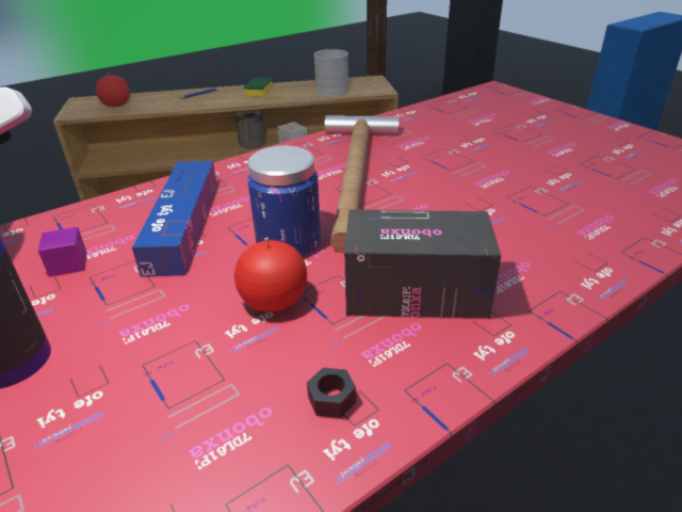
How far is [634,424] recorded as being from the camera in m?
1.497

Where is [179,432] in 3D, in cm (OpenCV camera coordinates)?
(-11.4, 12.5, 38.7)

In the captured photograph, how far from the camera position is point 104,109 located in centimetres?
143.9

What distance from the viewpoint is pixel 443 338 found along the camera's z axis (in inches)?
17.99

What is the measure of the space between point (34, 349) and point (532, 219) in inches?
19.98

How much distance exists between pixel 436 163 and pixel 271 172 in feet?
1.016

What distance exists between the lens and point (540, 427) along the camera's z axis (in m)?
1.499

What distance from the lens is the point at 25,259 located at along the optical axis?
571 mm

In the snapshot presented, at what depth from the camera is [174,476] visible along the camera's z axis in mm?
359

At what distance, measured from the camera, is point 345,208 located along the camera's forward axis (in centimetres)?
59.1

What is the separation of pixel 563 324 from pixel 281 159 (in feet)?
0.983

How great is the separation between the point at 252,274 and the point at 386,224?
125 mm

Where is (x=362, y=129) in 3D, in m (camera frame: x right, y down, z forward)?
(0.032, -0.182, 0.776)

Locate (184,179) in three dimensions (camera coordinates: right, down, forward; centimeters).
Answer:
(-18.1, -8.9, 63.2)

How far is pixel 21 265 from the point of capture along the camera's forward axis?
563 millimetres

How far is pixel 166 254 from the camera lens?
52.5 centimetres

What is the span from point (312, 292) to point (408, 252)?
0.115m

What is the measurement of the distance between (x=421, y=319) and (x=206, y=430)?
20.2cm
